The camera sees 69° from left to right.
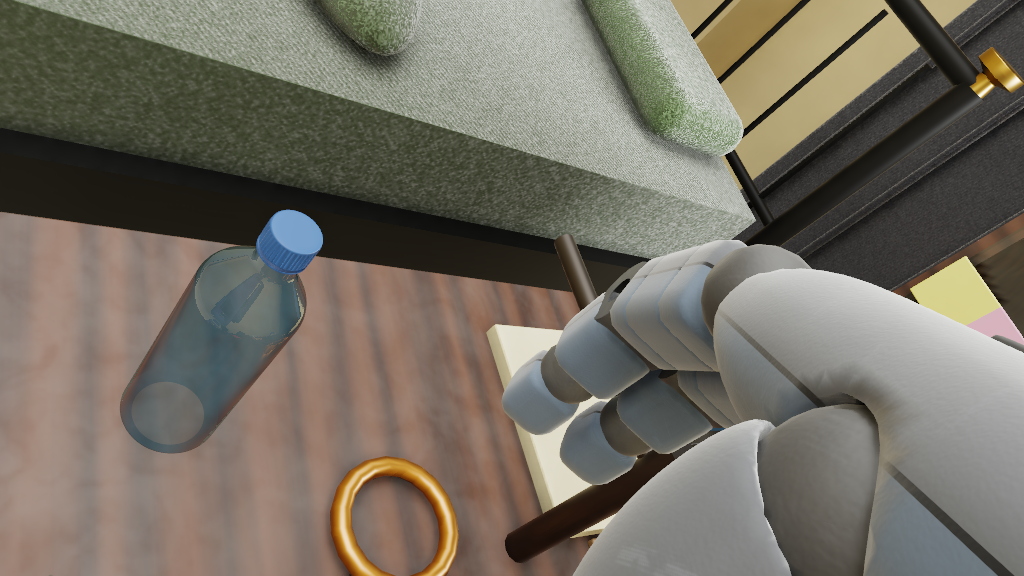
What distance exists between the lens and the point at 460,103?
1.378m

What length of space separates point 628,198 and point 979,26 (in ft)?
4.937

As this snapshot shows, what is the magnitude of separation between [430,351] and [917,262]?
222.3cm

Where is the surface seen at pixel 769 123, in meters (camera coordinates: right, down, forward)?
(1.070, -0.684, 3.106)

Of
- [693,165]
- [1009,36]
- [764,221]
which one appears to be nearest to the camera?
[693,165]

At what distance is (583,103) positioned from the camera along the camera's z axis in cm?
170.2

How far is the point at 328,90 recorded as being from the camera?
1.161 metres

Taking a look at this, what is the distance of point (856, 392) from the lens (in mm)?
72

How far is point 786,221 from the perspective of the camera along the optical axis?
2.004 m

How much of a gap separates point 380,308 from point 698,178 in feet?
4.372

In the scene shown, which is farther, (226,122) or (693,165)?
(693,165)

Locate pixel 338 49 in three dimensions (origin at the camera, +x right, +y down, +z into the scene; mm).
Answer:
(-288, -395, 1238)

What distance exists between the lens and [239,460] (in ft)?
1.781

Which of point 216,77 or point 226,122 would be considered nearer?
point 216,77

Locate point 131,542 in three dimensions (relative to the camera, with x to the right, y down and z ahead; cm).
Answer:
(-24.0, 16.0, 47.1)

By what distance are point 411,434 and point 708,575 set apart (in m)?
0.600

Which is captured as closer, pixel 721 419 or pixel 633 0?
pixel 721 419

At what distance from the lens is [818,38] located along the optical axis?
297.8 cm

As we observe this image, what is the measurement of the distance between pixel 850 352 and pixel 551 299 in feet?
2.646

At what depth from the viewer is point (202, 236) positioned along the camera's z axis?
1286 millimetres

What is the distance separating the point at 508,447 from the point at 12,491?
0.397m

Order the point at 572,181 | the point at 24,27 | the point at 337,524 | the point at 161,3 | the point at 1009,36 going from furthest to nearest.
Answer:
the point at 1009,36, the point at 572,181, the point at 161,3, the point at 24,27, the point at 337,524

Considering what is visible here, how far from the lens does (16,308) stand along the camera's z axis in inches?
19.97
